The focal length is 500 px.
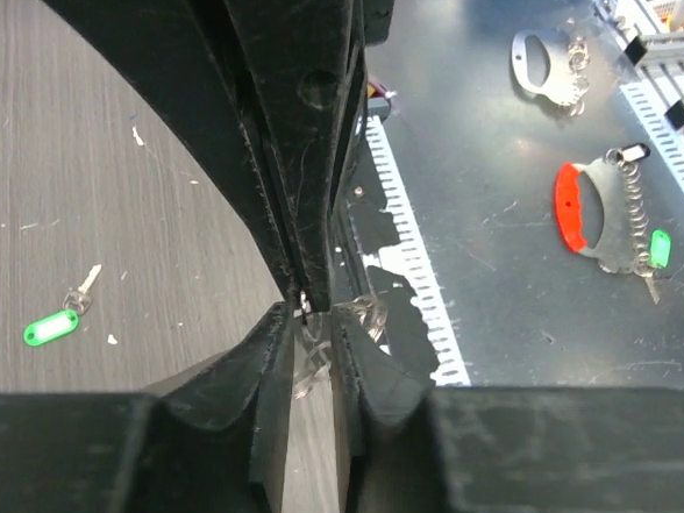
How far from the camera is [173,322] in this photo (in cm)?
46.8

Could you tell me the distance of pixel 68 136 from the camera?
1.771 ft

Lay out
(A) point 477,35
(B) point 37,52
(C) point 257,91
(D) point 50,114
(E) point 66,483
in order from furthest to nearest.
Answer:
(A) point 477,35 > (B) point 37,52 > (D) point 50,114 > (C) point 257,91 > (E) point 66,483

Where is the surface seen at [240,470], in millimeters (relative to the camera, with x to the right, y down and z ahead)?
(-15, 32, 74)

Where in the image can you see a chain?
(634,204)

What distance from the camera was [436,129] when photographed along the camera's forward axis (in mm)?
608

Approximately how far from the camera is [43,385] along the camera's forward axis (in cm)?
43.0

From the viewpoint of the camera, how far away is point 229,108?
10.2cm

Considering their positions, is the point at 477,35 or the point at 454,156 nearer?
the point at 454,156

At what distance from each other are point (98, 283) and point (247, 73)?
17.22 inches

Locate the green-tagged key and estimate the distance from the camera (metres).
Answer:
(51, 326), 0.447 metres

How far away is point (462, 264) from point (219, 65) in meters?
0.466

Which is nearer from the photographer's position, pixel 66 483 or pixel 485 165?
pixel 66 483

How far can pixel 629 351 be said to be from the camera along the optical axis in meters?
0.515

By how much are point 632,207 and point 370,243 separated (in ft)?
1.021

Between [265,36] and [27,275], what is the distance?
1.587 ft

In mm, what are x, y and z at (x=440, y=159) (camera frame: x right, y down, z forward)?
(113, -112, 589)

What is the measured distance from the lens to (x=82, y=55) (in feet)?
1.941

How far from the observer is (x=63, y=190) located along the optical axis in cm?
51.2
